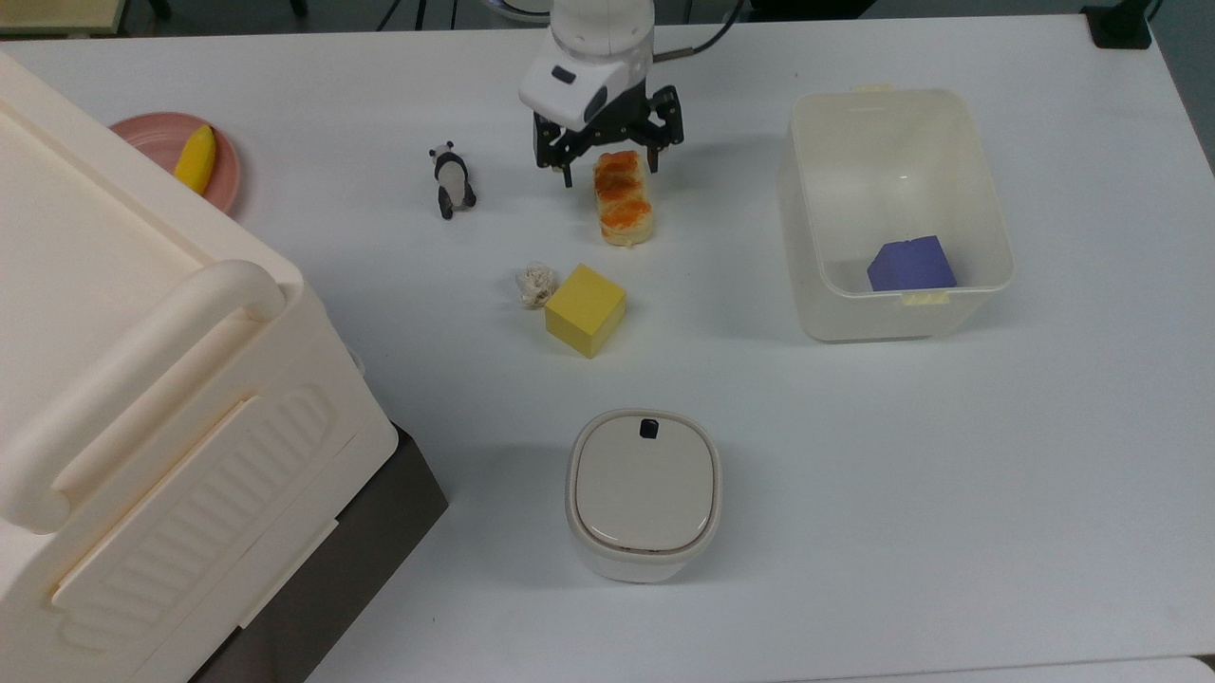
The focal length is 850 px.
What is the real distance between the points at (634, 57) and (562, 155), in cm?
16.7
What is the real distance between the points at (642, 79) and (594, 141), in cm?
9.2
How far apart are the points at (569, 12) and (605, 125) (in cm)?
13.1
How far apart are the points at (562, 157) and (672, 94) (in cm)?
12.6
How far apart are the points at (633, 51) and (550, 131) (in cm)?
13.9
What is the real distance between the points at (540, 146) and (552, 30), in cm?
13.7
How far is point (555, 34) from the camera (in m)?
0.709
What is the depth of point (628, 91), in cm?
75.4
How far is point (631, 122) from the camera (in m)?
0.826
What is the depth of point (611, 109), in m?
0.767
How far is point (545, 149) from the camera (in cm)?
83.6
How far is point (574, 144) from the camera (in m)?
0.846
